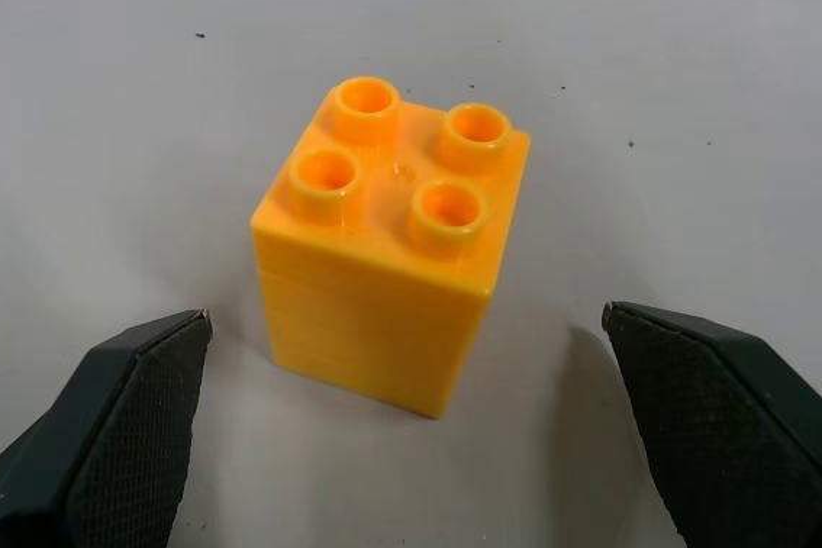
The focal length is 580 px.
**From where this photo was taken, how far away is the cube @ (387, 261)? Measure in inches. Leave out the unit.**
2.8

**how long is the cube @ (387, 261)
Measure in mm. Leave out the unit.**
47

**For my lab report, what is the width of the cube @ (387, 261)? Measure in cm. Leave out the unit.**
3.3

